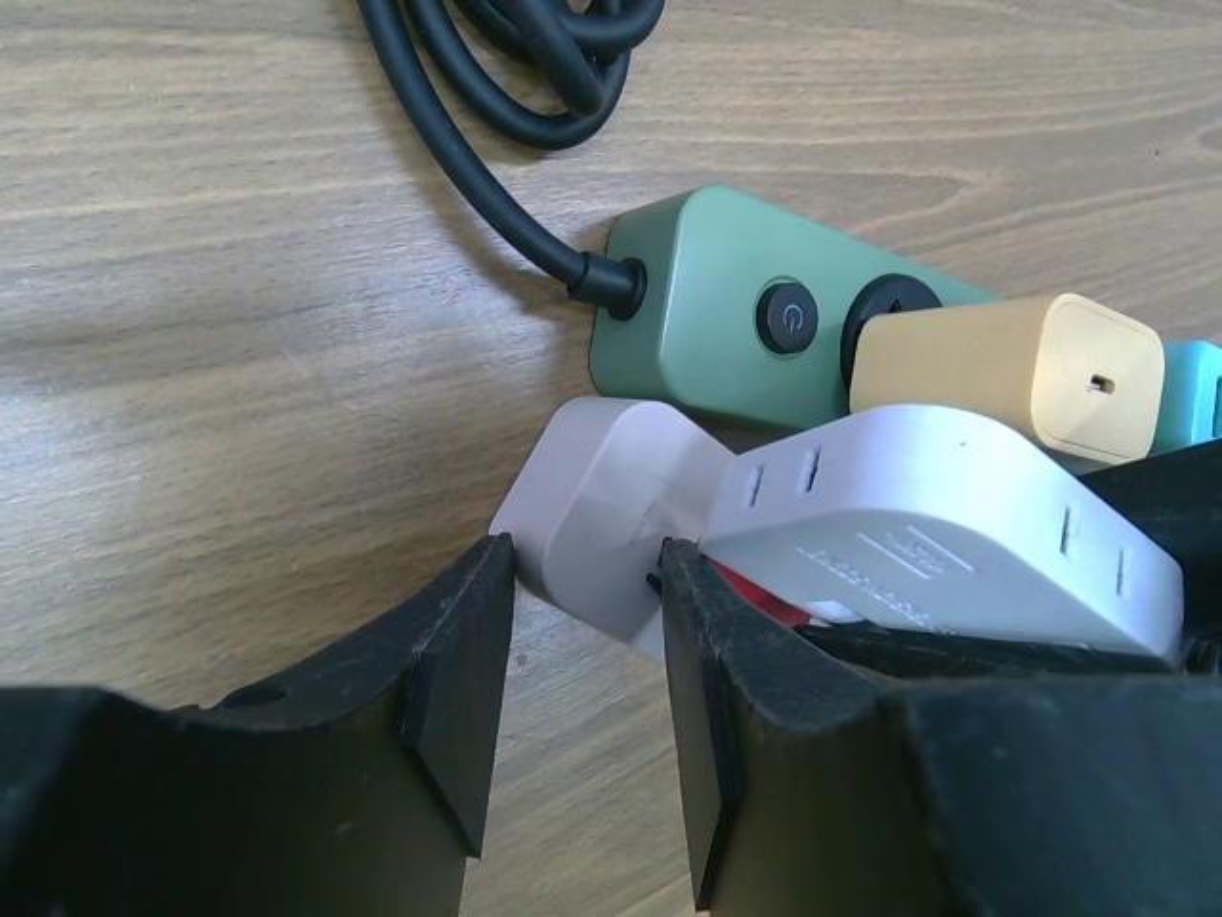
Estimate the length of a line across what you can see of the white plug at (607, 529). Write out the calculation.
Real size: about 4.4 cm
Edges: (567, 610), (669, 407)
Apparent size = sqrt((669 - 567)^2 + (610 - 407)^2) = 227 px
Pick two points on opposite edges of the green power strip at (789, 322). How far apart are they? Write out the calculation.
Real size: about 4.5 cm
Edges: (766, 424), (812, 223)
Apparent size = sqrt((812 - 766)^2 + (424 - 223)^2) = 206 px
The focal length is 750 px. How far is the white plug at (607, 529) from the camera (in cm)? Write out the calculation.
Depth = focal length * real size / apparent size = 750 * 4.4 / 227 = 14.5 cm
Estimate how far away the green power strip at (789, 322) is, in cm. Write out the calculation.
Depth = focal length * real size / apparent size = 750 * 4.5 / 206 = 16.4 cm
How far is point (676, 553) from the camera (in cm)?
13.1
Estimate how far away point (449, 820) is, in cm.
9.3
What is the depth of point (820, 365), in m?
0.165
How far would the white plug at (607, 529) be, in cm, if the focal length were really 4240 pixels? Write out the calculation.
Depth = focal length * real size / apparent size = 4240 * 4.4 / 227 = 82.2 cm
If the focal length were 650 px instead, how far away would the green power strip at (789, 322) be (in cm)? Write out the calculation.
Depth = focal length * real size / apparent size = 650 * 4.5 / 206 = 14.2 cm
